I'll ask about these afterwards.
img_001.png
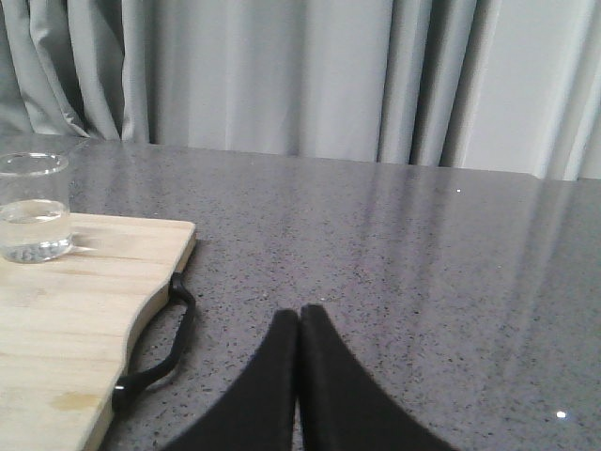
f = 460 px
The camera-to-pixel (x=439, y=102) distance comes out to 684 millimeters.
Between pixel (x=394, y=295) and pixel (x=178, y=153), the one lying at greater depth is pixel (x=178, y=153).
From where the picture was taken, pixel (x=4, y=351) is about 219 millimeters away.
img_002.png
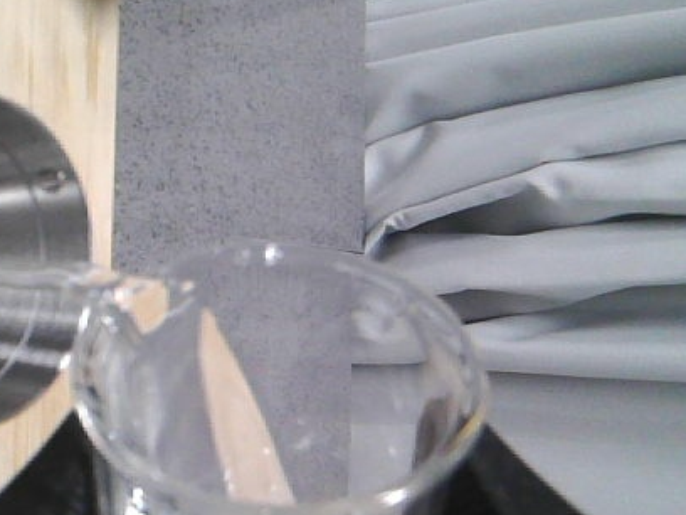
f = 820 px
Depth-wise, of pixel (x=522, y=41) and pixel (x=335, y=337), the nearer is pixel (x=335, y=337).
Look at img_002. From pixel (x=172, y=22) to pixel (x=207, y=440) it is 315 millimeters.
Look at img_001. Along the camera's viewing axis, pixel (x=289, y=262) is 372 millimeters out.
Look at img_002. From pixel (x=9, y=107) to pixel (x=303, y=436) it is 68 millimeters.
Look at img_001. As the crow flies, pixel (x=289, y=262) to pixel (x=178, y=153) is 347 millimeters.
